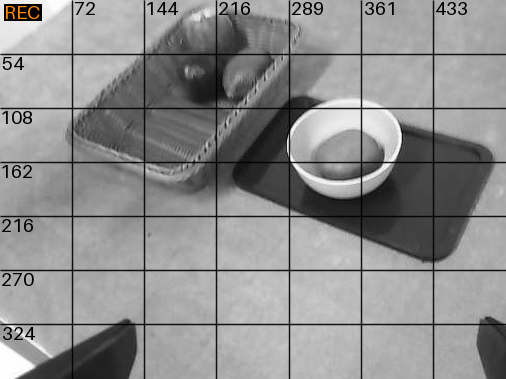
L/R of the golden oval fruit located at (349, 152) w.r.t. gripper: right
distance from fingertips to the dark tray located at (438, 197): 40.1 centimeters
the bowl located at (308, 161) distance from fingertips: 40.0 centimeters
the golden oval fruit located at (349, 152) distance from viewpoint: 48.8 centimeters
